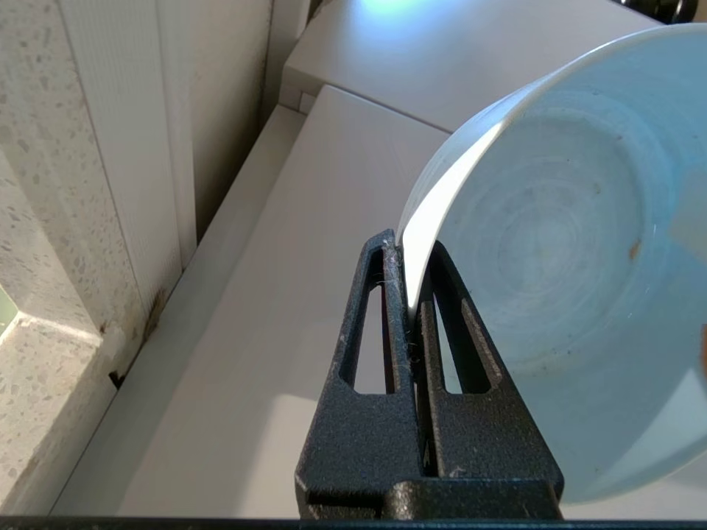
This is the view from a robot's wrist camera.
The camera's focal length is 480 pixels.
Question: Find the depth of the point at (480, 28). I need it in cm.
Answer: About 51.7 centimetres

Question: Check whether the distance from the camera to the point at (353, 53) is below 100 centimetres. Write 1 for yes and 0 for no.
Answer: 1

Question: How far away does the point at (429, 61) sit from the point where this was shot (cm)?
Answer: About 45.7 centimetres

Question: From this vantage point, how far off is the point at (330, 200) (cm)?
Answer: About 33.6 centimetres

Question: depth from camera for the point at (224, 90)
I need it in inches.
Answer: About 11.9 inches

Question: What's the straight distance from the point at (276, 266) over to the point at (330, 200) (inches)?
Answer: About 2.7 inches

